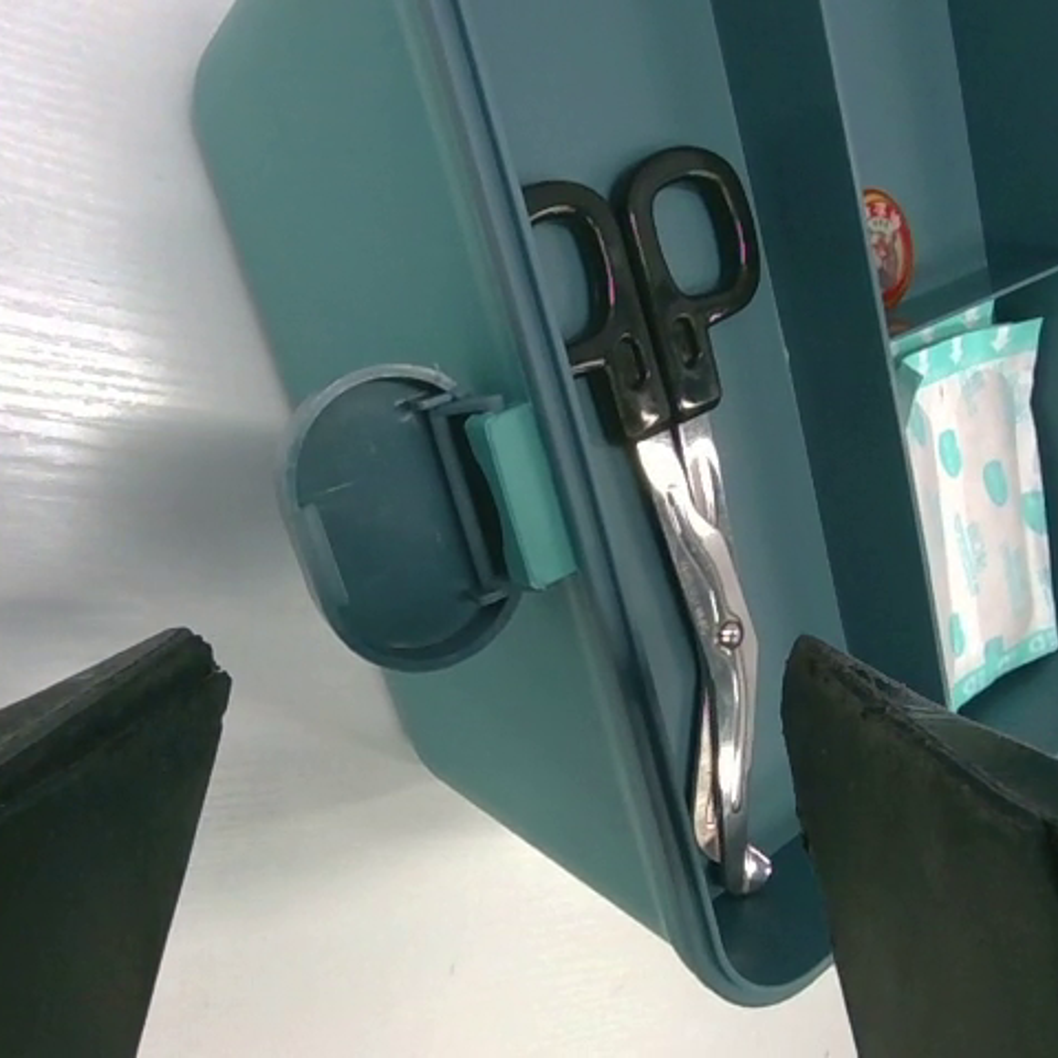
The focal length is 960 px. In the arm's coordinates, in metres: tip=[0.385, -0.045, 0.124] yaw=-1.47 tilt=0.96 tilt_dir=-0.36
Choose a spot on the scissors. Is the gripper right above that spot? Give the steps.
Scissors: at (640, 351)
Spot straight below the gripper: (274, 579)
Error right in the picture ≈ 0.036 m
Error up in the picture ≈ 0.050 m
Picture right, in the arm's axes = (cos(yaw), sin(yaw)) = (cos(-1.47), sin(-1.47)) = (0.101, -0.995)
Picture up, in the arm's axes = (-sin(yaw), cos(yaw)) = (0.995, 0.101)
Move = error right × picture right + error up × picture up = 0.036 × (0.101, -0.995) + 0.050 × (0.995, 0.101) = (0.053, -0.031) m
Target = tip + move = (0.385, -0.045) + (0.053, -0.031) = (0.438, -0.076) m
Distance to move = √(0.053² + (-0.031)²) = 0.061 m
Lined up (within 0.02 m)? 0.061 ≥ 0.02, so no
